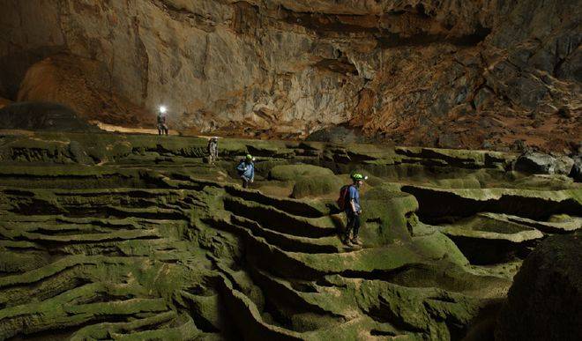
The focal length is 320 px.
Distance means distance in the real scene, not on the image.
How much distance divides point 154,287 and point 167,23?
666 inches

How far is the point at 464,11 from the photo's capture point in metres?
22.5

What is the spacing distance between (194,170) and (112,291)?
15.8 ft

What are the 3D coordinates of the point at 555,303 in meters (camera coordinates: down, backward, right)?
(1.74, -4.23, 3.46)

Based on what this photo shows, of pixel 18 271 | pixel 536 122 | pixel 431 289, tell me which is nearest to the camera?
pixel 431 289

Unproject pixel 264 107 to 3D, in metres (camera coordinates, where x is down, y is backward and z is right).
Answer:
(-4.53, -23.38, -1.94)

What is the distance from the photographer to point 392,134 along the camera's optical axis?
23.9 metres

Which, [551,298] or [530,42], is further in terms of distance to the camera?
[530,42]

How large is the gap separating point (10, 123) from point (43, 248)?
29.4 feet

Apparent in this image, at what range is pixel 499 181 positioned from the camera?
50.0ft

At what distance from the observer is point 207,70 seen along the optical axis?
70.1ft

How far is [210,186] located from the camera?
1070 cm

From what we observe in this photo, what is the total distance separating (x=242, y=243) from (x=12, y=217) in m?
6.29

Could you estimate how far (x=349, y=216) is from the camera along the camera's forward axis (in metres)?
7.48

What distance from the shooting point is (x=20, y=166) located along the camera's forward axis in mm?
9531

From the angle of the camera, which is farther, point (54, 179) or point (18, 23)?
point (18, 23)

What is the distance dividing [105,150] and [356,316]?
10.2m

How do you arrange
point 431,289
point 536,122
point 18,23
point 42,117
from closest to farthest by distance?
point 431,289
point 42,117
point 18,23
point 536,122

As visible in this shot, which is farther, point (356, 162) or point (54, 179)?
point (356, 162)

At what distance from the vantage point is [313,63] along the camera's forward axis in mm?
23703

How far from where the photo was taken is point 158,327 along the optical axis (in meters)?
7.77

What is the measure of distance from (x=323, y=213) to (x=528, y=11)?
82.5 feet

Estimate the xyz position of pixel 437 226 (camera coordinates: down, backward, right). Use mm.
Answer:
(1780, -10359, 4705)
